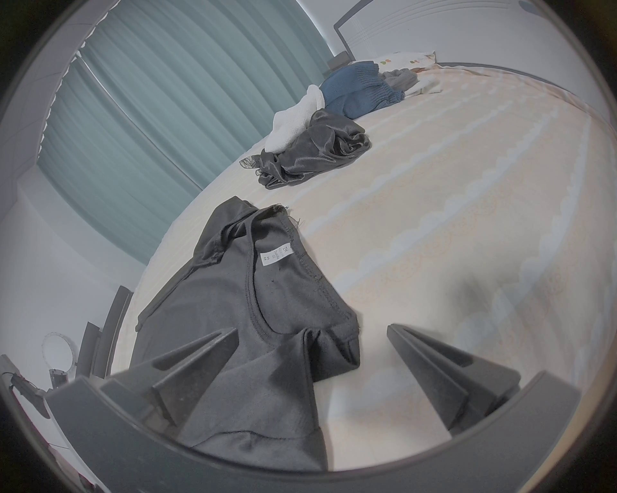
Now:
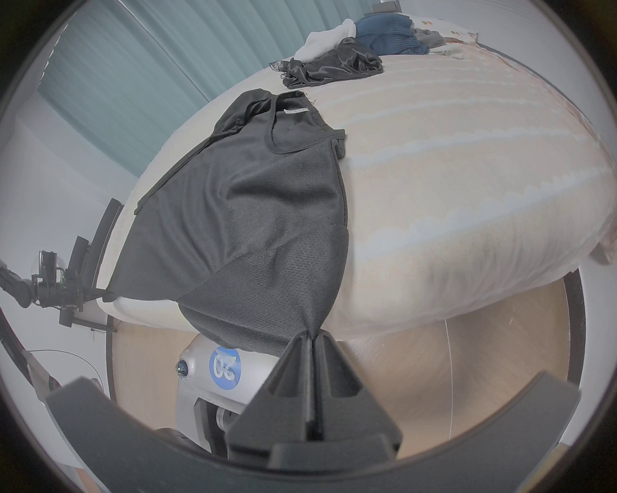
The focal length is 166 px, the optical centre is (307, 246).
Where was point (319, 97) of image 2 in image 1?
[303, 210]
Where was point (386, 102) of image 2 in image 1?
[400, 213]
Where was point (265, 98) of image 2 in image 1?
[240, 218]
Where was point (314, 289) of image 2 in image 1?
out of view
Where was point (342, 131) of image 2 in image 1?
[352, 311]
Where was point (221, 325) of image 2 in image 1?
out of view
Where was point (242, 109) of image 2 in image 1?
[217, 235]
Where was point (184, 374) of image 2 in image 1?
out of view
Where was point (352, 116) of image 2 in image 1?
[357, 256]
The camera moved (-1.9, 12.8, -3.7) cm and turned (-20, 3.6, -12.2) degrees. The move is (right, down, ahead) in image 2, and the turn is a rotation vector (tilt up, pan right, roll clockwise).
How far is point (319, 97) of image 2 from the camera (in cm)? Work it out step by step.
Same point in image 1: (303, 210)
Lens distortion: too large to triangulate
Depth by eye ≈ 21.8 cm
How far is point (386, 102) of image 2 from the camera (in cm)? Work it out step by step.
Same point in image 1: (400, 213)
Lens distortion: too large to triangulate
Depth by eye ≈ 15.8 cm
